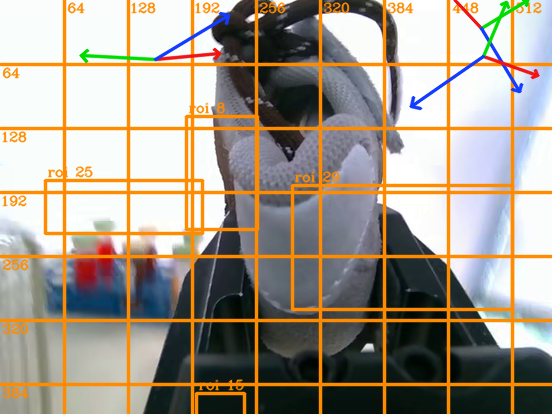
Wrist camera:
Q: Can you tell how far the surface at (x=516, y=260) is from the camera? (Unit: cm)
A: approximately 78.5cm
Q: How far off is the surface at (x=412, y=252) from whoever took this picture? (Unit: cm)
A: approximately 6.9cm
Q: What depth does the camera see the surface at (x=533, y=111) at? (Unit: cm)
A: approximately 72.0cm
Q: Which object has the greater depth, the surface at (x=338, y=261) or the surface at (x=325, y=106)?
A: the surface at (x=325, y=106)
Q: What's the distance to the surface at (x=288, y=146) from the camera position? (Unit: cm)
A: approximately 6.9cm
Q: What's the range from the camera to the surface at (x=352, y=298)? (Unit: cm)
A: approximately 6.5cm
